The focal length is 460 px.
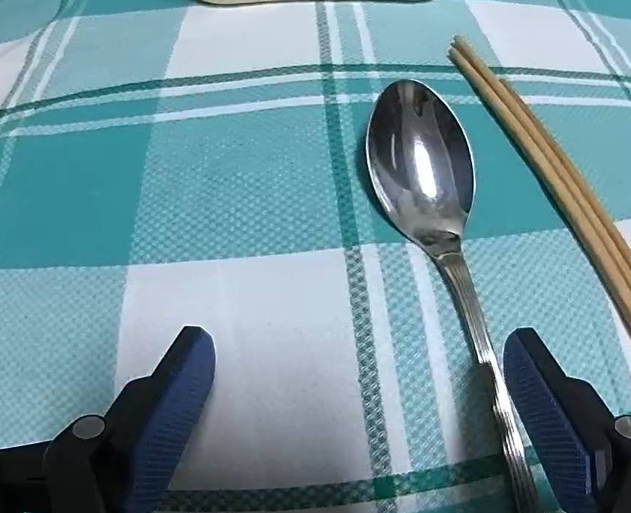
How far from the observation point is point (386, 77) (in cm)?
20.1

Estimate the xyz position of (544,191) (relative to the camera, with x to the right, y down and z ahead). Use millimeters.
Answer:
(93, -25, 168)

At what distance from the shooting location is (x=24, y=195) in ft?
0.550

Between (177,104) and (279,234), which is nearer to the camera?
(279,234)

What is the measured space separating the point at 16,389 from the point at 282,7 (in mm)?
230

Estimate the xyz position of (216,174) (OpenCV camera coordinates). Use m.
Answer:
(-0.039, -0.031, 0.172)

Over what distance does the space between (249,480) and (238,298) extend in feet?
0.190

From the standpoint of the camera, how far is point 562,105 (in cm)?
19.5

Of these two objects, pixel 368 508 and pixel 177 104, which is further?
pixel 177 104

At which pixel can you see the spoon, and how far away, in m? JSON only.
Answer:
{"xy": [424, 167], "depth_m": 0.151}

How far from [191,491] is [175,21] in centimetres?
23.2

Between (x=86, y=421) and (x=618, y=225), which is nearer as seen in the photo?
(x=86, y=421)

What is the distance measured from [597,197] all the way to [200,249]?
0.528ft

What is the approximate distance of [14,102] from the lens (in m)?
0.198

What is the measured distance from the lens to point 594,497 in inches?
2.47

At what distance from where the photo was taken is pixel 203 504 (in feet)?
0.378

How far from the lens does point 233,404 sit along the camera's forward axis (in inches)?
5.12

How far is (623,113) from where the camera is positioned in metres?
0.195

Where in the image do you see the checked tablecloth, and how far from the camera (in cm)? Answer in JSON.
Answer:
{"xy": [12, 197], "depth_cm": 16.7}
